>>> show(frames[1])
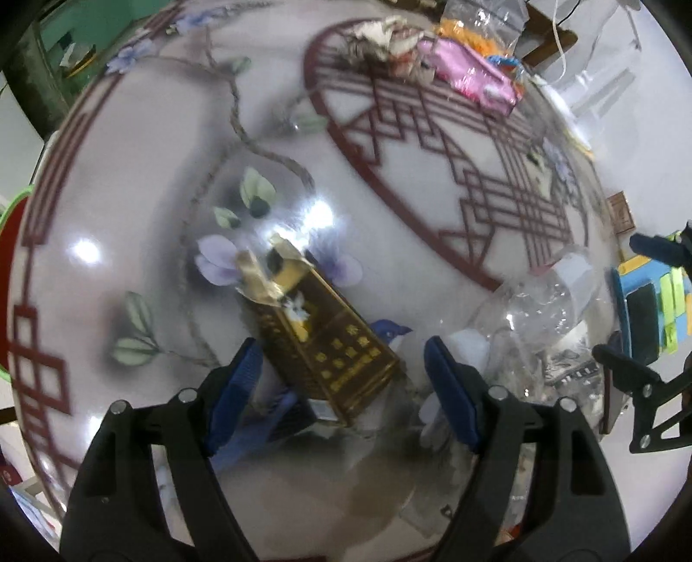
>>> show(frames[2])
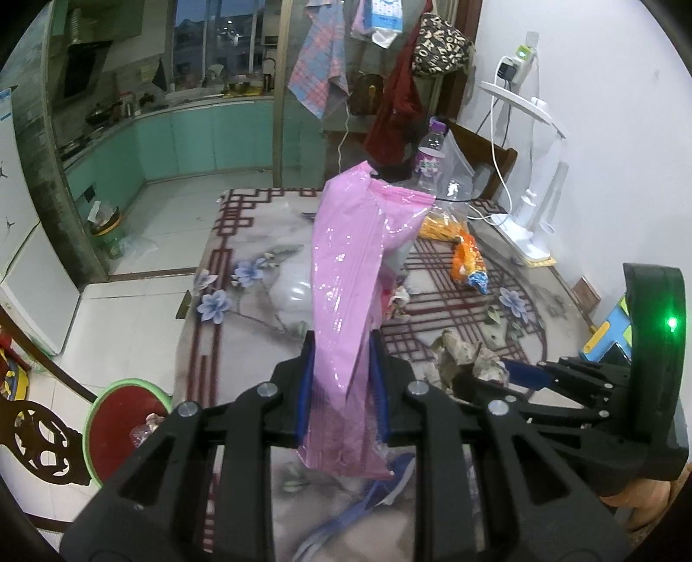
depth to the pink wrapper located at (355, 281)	3.8 inches.
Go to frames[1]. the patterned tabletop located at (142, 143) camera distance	5.0 inches.
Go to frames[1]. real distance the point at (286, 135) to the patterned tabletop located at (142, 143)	4.0 inches.
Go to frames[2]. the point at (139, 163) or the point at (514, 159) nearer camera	The point at (514, 159).
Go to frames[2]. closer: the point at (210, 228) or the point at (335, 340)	The point at (335, 340).
